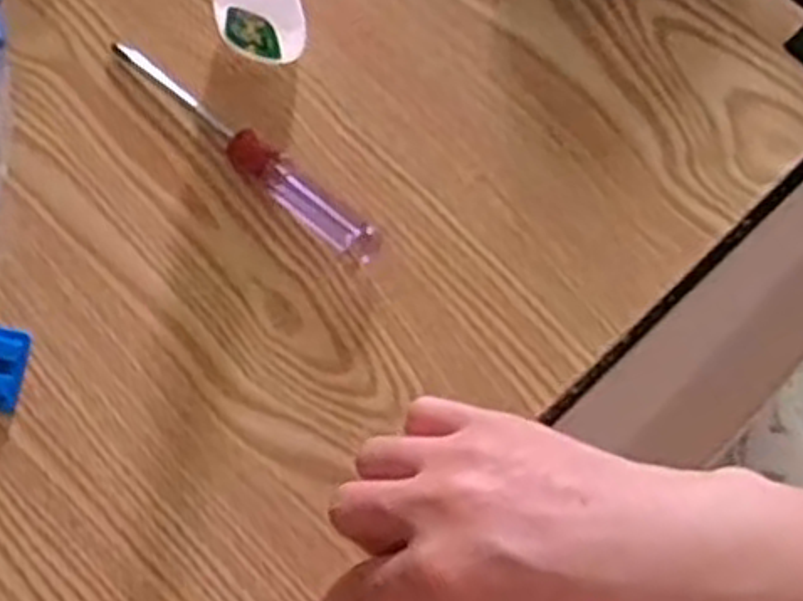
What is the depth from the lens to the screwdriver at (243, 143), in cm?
49.4
